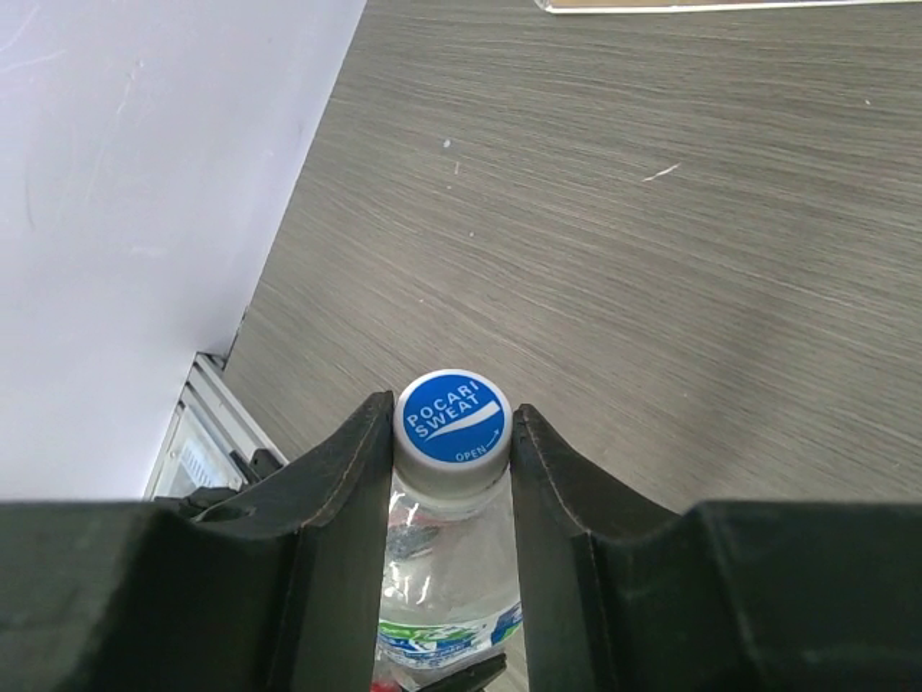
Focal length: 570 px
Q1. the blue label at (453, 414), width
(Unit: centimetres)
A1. About 2.4 centimetres across.

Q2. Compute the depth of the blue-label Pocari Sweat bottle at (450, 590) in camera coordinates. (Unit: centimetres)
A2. About 15.7 centimetres.

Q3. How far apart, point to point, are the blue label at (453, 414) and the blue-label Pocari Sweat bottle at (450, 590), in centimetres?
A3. Looks like 5.6 centimetres.

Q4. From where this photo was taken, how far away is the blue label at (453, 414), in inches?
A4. Maybe 5.3 inches.

